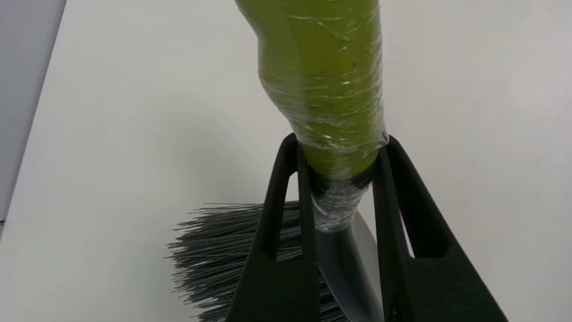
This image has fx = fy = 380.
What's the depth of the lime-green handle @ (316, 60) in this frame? The distance from the camera to the lime-green handle @ (316, 60) is 8.4cm.
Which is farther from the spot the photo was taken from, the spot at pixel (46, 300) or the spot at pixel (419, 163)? Of the spot at pixel (46, 300) and the spot at pixel (419, 163), the one sitting further away is the spot at pixel (46, 300).
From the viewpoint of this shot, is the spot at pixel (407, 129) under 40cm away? yes
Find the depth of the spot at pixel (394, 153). In this image, the depth of the spot at pixel (394, 153) is roughly 10.9cm.
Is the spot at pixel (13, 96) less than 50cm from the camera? yes
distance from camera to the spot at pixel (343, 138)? By my estimate, the spot at pixel (343, 138) is 9.9cm from the camera.
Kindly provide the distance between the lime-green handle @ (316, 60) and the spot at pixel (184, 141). Measured point to point, the lime-green handle @ (316, 60) and the spot at pixel (184, 141) are 23.6cm apart.
